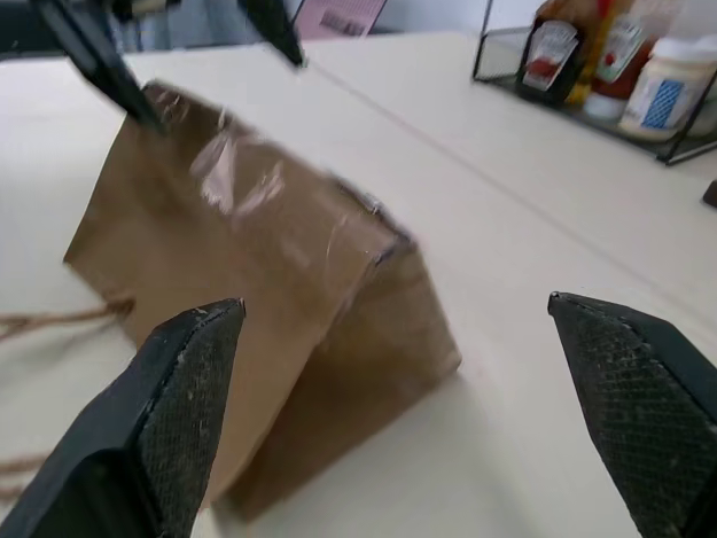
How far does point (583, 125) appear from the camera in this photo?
0.542m

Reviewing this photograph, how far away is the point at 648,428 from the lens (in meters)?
0.069

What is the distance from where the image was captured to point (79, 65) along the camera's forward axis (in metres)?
0.187

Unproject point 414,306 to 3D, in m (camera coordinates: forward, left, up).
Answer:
(0.186, -0.023, -0.016)

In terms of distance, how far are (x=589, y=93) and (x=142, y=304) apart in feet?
1.869

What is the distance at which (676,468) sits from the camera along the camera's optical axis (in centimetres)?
6.4

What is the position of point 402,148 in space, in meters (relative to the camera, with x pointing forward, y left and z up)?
(0.442, -0.043, 0.117)

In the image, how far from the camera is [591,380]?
86mm

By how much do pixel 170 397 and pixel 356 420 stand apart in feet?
0.482

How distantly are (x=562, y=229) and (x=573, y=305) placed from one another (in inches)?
11.13

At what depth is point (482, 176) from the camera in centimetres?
41.1

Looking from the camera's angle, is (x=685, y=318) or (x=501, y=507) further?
(x=685, y=318)

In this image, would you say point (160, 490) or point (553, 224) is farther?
point (553, 224)

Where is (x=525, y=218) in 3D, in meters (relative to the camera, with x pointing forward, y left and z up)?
(0.358, -0.132, 0.040)

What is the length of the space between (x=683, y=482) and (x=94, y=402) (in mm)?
83

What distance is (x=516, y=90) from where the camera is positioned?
59.0 cm

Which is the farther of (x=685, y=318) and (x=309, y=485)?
(x=685, y=318)

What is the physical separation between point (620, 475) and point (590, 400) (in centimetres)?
1.4

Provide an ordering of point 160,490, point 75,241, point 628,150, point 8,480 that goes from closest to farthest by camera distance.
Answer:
1. point 160,490
2. point 8,480
3. point 75,241
4. point 628,150

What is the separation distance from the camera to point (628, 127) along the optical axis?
0.512 metres

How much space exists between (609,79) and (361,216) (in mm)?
517

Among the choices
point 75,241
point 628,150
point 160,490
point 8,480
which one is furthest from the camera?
point 628,150

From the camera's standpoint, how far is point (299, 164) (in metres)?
0.187
